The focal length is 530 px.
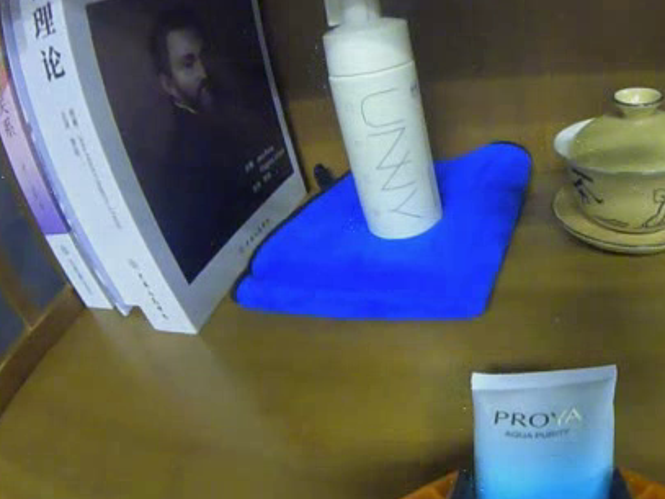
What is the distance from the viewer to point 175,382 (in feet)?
0.844

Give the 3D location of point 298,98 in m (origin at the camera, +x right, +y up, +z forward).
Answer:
(-0.031, 0.121, 0.376)

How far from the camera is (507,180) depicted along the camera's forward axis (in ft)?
1.006

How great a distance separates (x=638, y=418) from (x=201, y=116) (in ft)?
0.904

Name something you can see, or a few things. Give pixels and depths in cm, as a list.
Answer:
- blue cloth [394,257]: 25.6 cm
- books [133,118]: 24.6 cm
- lidded tea bowl [636,170]: 20.4 cm
- pump bottle [378,85]: 25.1 cm

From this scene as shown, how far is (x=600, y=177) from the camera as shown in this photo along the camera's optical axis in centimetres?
21.9

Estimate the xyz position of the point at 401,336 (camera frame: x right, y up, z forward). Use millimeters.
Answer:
(30, -45, 239)

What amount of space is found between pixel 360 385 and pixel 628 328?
4.64 inches

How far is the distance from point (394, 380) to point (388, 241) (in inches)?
3.55

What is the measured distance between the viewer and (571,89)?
30.2cm

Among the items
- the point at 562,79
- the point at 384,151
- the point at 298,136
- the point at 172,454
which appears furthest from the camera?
the point at 298,136

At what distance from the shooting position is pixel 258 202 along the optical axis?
350 mm

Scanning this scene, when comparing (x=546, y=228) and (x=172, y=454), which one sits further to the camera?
(x=546, y=228)

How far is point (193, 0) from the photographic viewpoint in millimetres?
272

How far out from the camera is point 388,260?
0.256 m

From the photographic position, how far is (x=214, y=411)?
0.232 meters

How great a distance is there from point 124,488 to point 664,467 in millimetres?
219

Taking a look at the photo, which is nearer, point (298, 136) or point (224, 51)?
point (224, 51)
